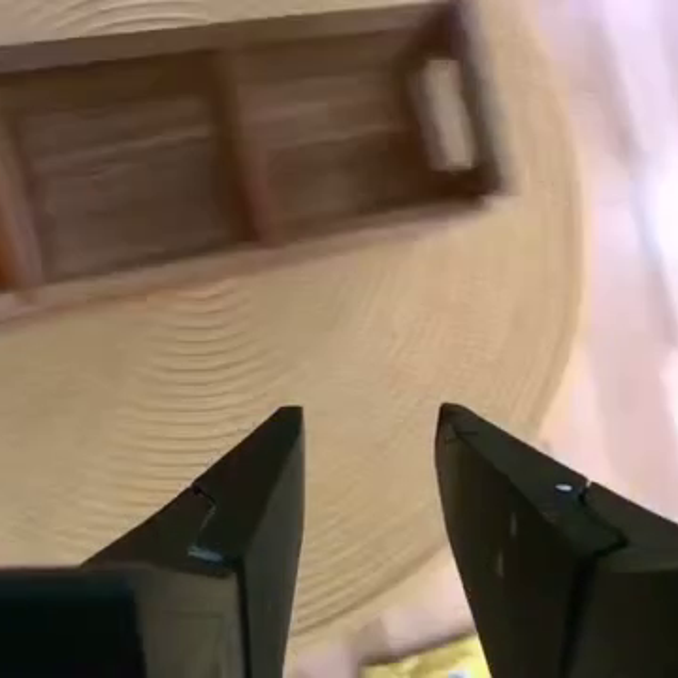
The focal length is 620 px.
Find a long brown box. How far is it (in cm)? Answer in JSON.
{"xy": [179, 149], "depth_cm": 23.4}
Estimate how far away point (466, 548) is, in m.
0.091
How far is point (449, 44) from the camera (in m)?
0.226
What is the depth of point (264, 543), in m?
0.070
